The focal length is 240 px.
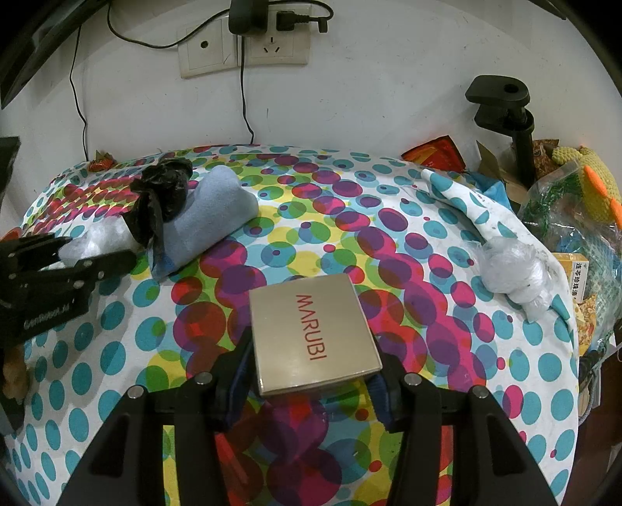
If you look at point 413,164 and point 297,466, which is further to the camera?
point 413,164

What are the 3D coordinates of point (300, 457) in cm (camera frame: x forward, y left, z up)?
(8.7, 0.3, -8.9)

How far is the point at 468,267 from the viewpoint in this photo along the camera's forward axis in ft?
0.53

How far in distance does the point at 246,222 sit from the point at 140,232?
0.282ft

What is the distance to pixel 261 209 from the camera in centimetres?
19.9

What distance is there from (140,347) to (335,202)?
7.54 inches

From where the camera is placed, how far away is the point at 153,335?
123mm

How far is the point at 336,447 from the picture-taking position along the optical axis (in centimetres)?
9.0

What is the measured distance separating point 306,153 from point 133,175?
0.25m

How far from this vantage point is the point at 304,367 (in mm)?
77

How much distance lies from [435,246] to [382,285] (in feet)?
0.22

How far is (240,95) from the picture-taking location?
0.24m

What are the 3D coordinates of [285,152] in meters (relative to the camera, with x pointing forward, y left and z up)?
(0.275, 0.027, 0.146)

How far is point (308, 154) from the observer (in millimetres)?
274

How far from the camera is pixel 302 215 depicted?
19.4 cm

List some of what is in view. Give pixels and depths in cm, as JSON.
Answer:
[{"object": "folded blue cloth", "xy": [218, 210], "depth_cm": 15.3}]

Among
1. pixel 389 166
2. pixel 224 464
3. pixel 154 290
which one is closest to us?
pixel 224 464

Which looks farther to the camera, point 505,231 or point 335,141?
point 335,141
